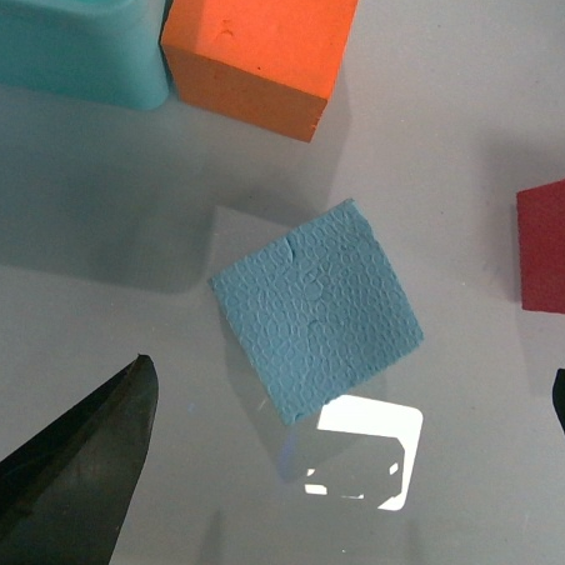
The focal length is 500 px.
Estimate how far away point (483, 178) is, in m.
0.25
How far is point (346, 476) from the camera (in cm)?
23.6
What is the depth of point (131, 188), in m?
0.23
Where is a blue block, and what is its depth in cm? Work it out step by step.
Pixel: (316, 309)
Edges: (246, 352), (392, 272)
Apparent size = sqrt((392 - 246)**2 + (352 - 272)**2) = 166 px
Physical size ~ 5.7 cm
Depth = focal length * physical size / apparent size = 500 * 5.7 / 166 = 17.2 cm
